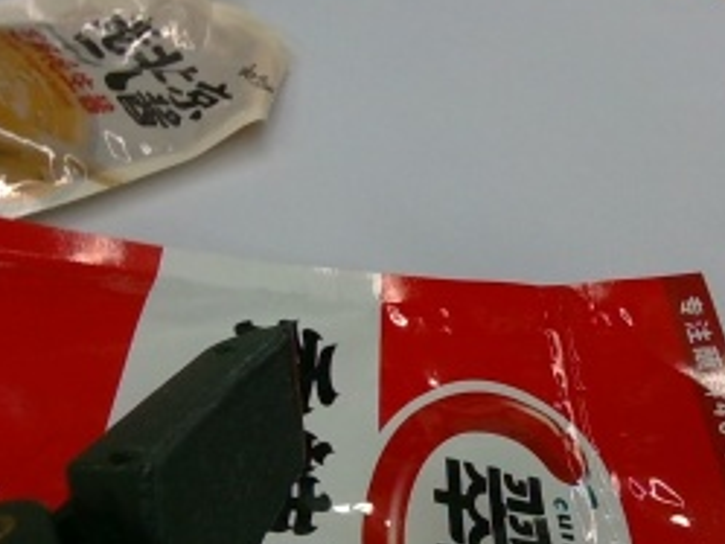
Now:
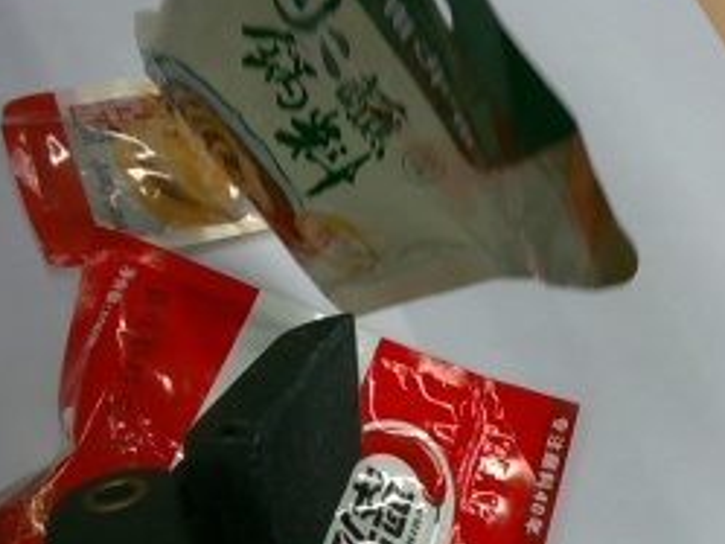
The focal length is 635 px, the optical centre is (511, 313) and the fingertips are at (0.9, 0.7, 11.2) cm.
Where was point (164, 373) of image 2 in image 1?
out of view
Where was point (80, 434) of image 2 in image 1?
out of view
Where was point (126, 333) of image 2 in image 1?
out of view
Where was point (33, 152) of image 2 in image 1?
out of view
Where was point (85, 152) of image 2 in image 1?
out of view
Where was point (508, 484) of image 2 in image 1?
[666, 409]
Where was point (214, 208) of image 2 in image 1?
[45, 154]
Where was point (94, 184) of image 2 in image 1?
out of view
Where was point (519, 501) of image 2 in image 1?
[698, 427]
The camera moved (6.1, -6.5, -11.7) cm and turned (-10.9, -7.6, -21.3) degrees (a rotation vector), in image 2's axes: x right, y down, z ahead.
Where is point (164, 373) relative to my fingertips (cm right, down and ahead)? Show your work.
Match in image 1: out of view, so can't triangulate
Depth: about 24.6 cm
Right of the camera = (x - centre x) * depth / focal length = (164 - 511) * 24.6 / 635 = -13.4 cm
Down from the camera = (y - centre y) * depth / focal length = (373 - 313) * 24.6 / 635 = 2.3 cm
Offset = (right, down, depth) - fingertips = (-13.4, 2.3, 24.6) - (0.9, 0.7, 11.2) = (-14.3, 1.6, 13.4) cm
Is that point where the fingertips would close? no
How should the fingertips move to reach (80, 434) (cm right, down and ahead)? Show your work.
Match in image 1: out of view, so can't triangulate
Depth: about 22.7 cm
Right of the camera: about -15.6 cm
Down from the camera: about 4.4 cm
Offset = (right, down, depth) - fingertips = (-15.6, 4.4, 22.7) - (0.9, 0.7, 11.2) = (-16.5, 3.7, 11.5) cm
Is that point where the fingertips would close? no
